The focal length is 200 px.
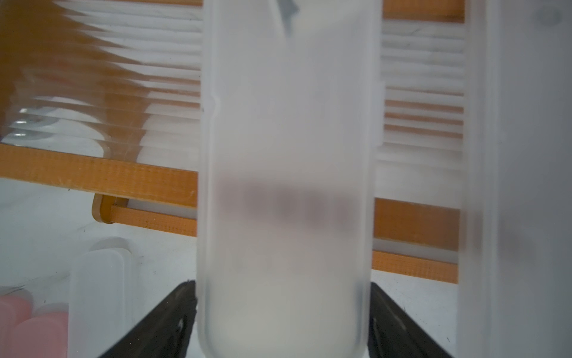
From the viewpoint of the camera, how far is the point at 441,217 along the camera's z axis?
9.9cm

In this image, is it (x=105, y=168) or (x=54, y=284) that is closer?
(x=105, y=168)

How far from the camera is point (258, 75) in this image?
0.291 feet

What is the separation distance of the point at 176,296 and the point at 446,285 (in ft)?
0.97

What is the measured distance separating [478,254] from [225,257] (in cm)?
11.0

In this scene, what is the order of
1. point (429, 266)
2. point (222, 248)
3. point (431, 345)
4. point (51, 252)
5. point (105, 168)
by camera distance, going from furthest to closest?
point (51, 252) > point (429, 266) > point (105, 168) > point (222, 248) > point (431, 345)

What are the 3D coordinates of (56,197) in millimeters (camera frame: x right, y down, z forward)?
(-320, 25, 286)

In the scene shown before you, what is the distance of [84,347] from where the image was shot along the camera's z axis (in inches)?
9.93

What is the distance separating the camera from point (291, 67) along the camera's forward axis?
88 mm

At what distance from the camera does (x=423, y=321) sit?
9.25 inches

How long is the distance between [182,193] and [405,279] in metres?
0.27

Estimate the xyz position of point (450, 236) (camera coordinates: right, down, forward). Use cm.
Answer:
(8.3, 2.6, 9.8)

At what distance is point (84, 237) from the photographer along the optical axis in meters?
0.28

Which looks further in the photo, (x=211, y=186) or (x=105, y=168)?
(x=105, y=168)

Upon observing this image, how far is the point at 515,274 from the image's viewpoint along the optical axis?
8.1 centimetres

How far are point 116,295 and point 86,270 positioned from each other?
2.13 inches

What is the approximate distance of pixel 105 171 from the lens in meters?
0.11

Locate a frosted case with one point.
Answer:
[285,139]
